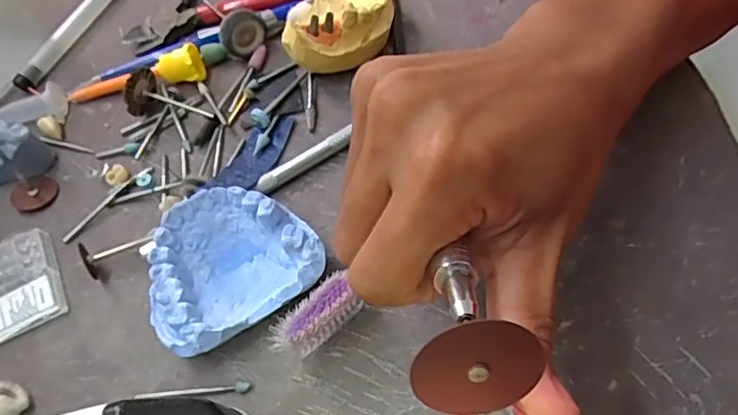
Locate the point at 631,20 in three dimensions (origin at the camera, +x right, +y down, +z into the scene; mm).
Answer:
(102, -72, 220)

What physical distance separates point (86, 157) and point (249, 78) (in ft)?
0.29

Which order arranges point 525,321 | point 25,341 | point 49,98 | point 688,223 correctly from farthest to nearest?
point 49,98 > point 25,341 > point 688,223 > point 525,321

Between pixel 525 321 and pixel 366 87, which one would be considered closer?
pixel 525 321

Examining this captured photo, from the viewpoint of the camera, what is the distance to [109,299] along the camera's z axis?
0.866 feet

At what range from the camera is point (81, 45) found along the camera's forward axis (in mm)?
355

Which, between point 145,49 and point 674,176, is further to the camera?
point 145,49

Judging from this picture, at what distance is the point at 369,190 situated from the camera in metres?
0.18

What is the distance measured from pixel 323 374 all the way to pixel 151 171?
5.42 inches

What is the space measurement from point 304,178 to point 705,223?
0.18 metres

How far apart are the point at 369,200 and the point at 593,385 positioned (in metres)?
0.11

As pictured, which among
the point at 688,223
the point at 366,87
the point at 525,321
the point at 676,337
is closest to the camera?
the point at 525,321

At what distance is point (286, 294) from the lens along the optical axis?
23.4 cm

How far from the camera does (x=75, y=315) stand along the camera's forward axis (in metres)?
0.26

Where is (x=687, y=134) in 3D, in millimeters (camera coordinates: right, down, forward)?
(149, -34, 258)

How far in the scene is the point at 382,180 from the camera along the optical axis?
0.566 feet

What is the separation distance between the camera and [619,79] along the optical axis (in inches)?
8.26

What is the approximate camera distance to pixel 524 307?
0.16m

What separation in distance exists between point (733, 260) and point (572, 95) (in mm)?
109

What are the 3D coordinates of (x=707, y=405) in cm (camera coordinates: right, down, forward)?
(12.6, 7.3, 19.7)

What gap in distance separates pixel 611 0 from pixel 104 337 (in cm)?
25.0

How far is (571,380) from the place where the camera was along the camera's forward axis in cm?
21.1

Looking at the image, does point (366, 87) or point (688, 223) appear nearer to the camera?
point (366, 87)
